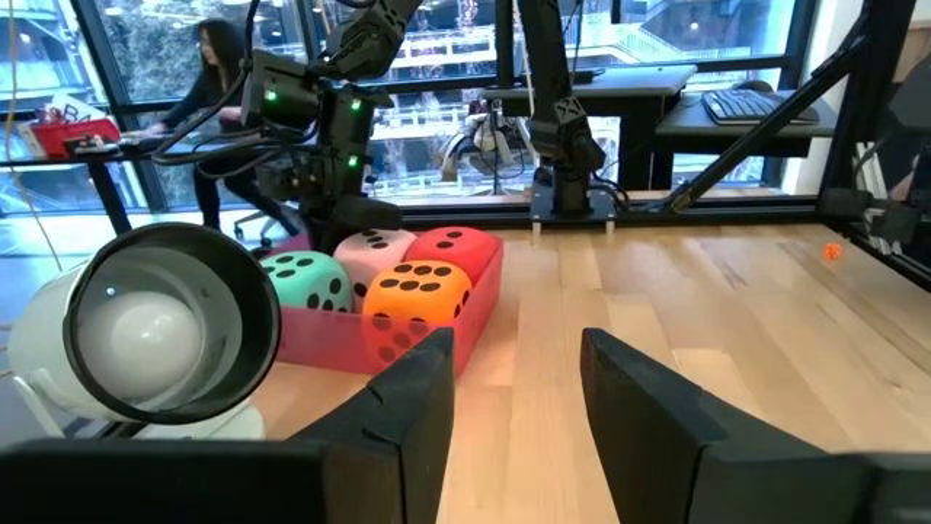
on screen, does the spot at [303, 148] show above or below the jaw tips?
above
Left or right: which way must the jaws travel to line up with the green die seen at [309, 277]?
left
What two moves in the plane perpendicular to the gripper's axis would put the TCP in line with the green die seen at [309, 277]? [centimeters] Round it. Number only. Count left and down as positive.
(+16, +10)
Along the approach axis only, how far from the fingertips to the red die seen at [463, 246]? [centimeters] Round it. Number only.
36
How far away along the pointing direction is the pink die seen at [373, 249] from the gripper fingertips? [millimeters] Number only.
370
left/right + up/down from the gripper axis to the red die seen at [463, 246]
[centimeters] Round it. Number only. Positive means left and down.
(+2, +9)
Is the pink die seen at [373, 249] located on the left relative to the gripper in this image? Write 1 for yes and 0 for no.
1
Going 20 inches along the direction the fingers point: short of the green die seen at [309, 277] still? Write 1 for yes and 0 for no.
0
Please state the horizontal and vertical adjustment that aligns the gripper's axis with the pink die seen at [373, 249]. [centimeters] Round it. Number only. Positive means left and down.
(+11, +10)
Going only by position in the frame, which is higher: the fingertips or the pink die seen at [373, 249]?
the pink die seen at [373, 249]
